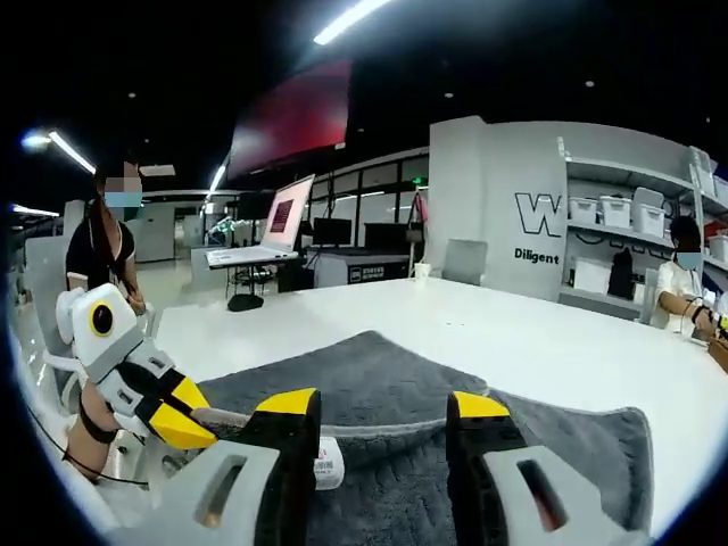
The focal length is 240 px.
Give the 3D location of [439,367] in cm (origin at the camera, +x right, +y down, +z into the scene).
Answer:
(9.0, 12.0, 32.5)

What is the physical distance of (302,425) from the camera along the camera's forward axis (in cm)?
6.9

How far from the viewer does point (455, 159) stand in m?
2.465

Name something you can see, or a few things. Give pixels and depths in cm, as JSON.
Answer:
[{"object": "white table", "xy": [546, 341], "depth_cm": 42.9}, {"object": "grey towel", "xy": [375, 387], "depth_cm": 27.7}]

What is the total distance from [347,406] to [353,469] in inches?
3.45

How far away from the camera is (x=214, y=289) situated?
3315 mm

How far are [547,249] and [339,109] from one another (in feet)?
8.119

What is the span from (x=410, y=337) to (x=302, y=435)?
1.342 feet

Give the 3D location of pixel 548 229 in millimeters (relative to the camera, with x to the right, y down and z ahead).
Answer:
(1824, -588, 2040)

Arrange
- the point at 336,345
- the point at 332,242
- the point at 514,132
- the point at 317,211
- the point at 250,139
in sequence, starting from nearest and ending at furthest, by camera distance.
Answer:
the point at 336,345, the point at 250,139, the point at 514,132, the point at 332,242, the point at 317,211

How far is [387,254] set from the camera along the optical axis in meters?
2.870

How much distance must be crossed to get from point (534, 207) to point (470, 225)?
784 mm

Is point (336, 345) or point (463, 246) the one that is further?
point (463, 246)

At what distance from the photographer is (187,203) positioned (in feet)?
13.356

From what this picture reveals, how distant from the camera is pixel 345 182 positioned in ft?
15.693

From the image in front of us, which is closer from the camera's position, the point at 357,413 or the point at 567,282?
the point at 357,413

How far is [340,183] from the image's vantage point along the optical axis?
4.884 metres

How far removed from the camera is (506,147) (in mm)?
2187
